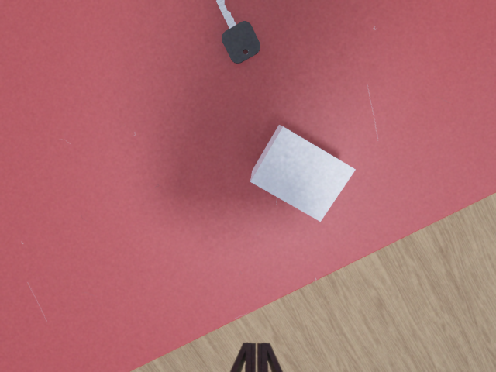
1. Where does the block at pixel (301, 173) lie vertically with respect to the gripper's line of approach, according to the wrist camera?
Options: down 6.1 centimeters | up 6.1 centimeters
up 6.1 centimeters
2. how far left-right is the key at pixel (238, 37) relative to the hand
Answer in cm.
Left 1.6 centimeters.
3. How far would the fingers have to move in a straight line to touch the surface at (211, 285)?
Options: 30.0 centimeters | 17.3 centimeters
17.3 centimeters
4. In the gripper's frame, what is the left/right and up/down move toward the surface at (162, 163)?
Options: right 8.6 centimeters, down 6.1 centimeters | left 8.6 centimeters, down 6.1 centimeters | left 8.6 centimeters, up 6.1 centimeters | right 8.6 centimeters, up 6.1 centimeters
left 8.6 centimeters, up 6.1 centimeters
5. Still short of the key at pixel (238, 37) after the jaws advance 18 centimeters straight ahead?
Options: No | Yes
No
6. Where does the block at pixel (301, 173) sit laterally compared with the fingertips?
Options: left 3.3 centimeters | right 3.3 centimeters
right 3.3 centimeters
